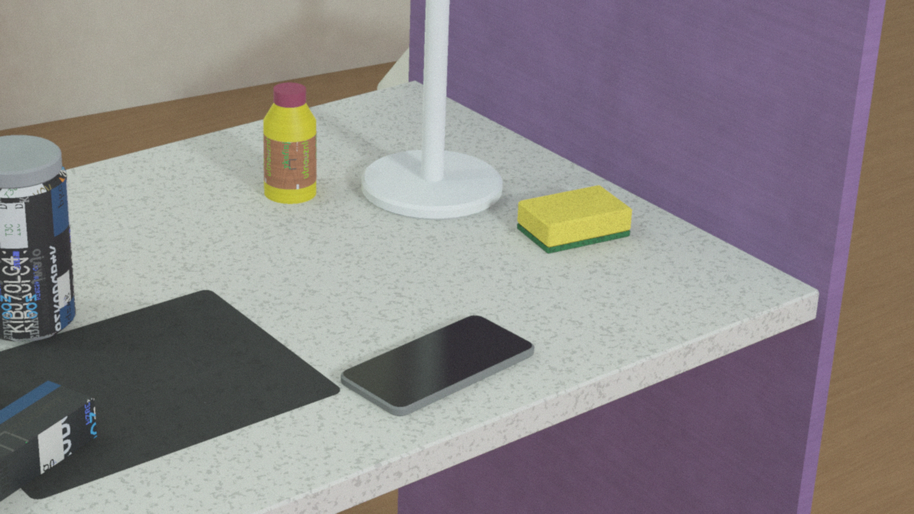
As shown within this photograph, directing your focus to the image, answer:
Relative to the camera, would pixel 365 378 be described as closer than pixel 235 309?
Yes

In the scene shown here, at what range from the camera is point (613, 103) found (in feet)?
5.866

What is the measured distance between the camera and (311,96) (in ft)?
13.365

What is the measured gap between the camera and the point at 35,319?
149.4 cm

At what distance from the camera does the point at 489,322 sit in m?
1.547

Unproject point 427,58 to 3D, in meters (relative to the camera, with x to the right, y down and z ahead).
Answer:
(-0.027, -0.183, 1.722)

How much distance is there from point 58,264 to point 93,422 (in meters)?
0.169

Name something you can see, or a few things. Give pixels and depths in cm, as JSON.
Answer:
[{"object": "phone", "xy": [436, 365], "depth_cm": 148.2}]

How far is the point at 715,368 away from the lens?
1.771m

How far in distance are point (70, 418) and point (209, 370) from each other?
153mm

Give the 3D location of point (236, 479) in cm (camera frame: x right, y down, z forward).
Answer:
(-15.8, 16.0, 134.4)

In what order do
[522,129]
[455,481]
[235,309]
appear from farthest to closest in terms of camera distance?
1. [455,481]
2. [522,129]
3. [235,309]

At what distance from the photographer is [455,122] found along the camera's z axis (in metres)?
1.941

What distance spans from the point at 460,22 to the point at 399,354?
0.558 metres

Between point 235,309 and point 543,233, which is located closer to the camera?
point 235,309

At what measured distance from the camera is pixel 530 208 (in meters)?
1.695

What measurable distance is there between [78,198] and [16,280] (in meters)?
0.284

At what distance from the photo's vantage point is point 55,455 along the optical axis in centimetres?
134.7
